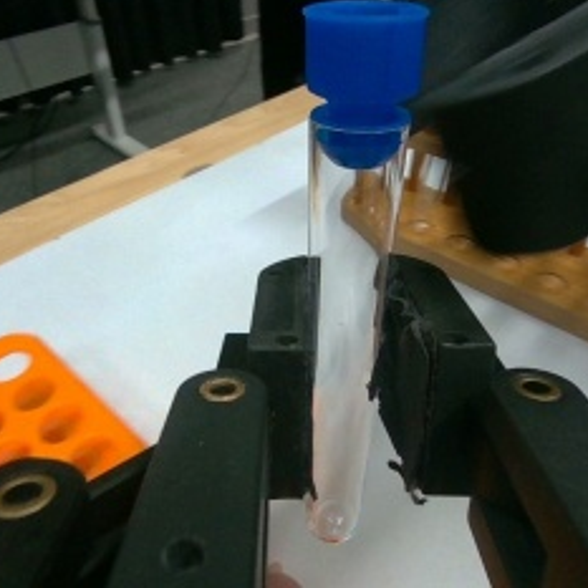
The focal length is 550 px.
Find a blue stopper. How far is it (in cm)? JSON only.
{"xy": [364, 31], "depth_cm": 5.6}
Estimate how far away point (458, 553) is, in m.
0.22
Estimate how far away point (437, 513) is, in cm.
23.5
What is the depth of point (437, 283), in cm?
9.2
